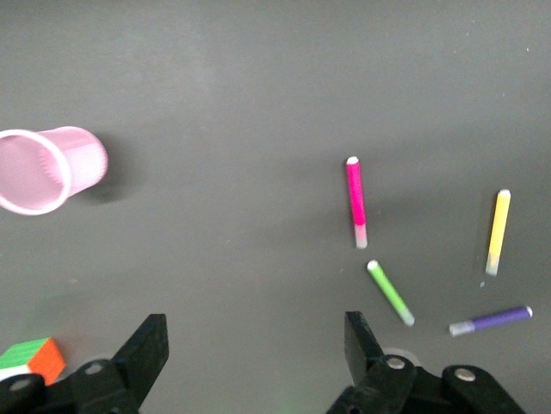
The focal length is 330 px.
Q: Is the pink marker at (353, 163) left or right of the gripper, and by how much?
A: right: 11.0 cm
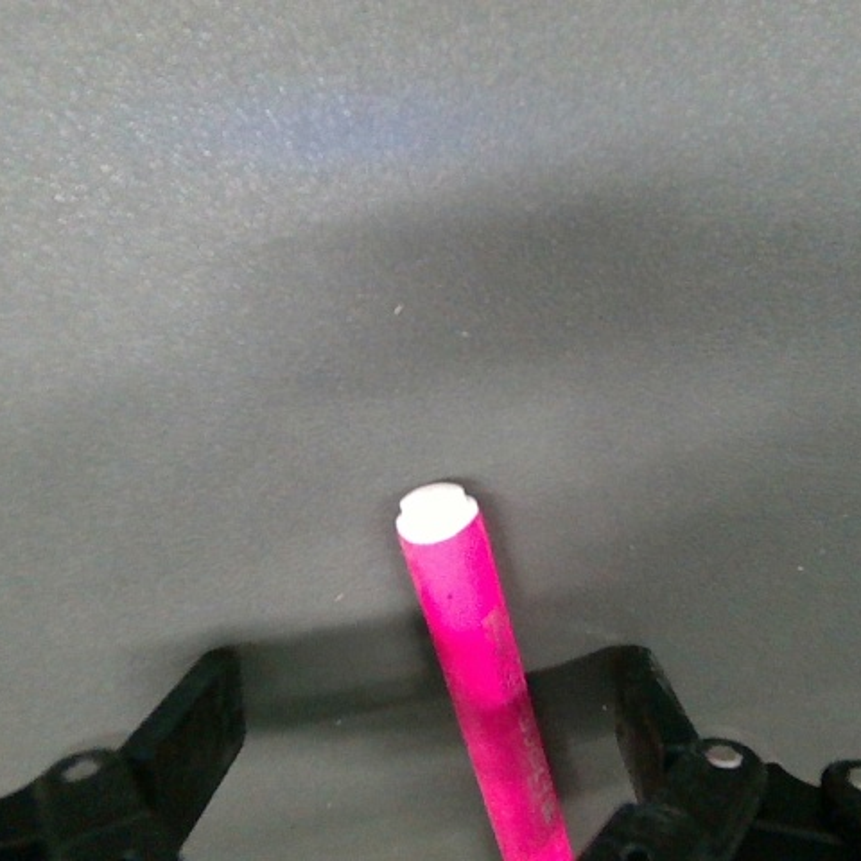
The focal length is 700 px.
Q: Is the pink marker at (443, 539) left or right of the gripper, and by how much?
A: right: 0.5 cm
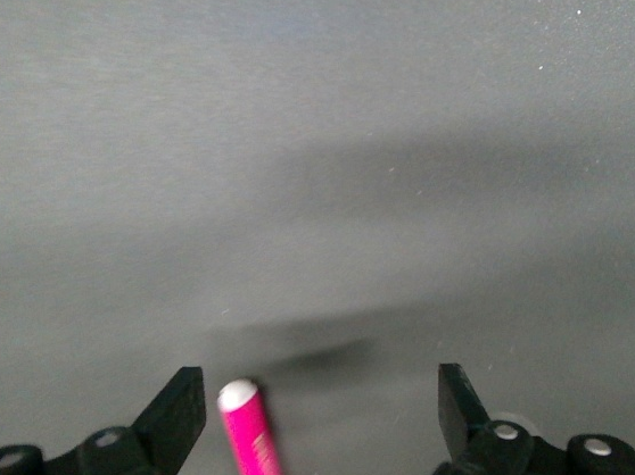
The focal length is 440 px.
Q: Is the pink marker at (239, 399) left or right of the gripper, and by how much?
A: left: 3.8 cm
